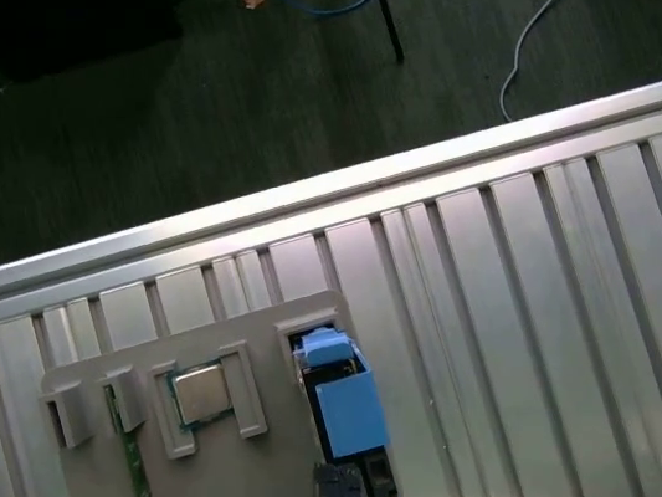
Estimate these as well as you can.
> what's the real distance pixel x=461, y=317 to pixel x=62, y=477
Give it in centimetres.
29 cm
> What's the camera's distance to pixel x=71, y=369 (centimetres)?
31 cm
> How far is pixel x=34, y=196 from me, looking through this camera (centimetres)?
111 cm
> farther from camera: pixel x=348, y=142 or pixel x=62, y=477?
pixel x=348, y=142
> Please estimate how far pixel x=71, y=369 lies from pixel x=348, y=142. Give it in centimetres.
95 cm
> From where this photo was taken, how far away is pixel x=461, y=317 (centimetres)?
34 cm
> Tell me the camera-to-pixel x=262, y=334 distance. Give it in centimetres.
32 cm
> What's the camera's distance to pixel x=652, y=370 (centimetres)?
34 cm
